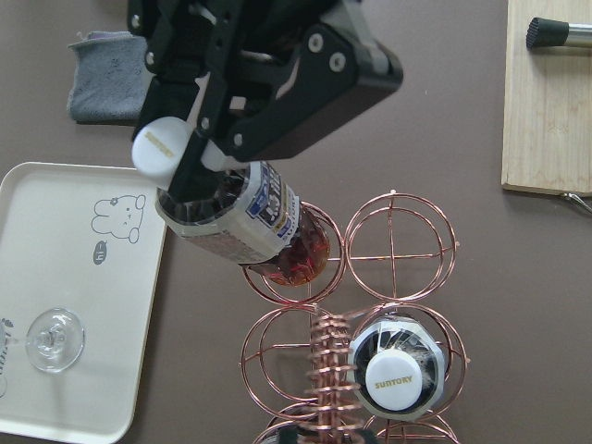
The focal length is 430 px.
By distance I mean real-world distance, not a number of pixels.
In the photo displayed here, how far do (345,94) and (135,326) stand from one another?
41.9 centimetres

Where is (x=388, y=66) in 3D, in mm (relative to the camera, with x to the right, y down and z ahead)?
(31, -54, 146)

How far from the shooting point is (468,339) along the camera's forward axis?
44.0cm

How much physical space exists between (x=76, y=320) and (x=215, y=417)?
0.193 m

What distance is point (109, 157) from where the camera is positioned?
0.535 metres

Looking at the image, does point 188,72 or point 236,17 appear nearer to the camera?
point 236,17

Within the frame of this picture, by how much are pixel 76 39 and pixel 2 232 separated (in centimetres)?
27.6

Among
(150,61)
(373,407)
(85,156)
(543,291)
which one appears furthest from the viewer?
(85,156)

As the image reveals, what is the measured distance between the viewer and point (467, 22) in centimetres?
52.7

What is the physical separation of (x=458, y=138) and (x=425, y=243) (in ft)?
0.428

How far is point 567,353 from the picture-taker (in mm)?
427

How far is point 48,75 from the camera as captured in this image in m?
0.575

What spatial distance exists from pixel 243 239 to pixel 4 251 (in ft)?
1.346

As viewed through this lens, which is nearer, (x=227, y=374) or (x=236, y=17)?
(x=236, y=17)

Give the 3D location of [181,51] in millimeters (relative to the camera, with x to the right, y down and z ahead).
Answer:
(-55, -83, 206)

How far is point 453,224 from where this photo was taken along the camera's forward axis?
0.470 m

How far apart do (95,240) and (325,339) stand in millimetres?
334

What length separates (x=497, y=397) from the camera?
1.393 ft

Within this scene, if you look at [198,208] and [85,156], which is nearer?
[198,208]

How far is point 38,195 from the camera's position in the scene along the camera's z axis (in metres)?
0.531

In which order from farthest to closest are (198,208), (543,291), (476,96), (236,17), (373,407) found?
1. (476,96)
2. (543,291)
3. (373,407)
4. (198,208)
5. (236,17)

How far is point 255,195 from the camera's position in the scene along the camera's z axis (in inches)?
9.69

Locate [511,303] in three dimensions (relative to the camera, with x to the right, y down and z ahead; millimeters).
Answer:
(222, 82, 444)
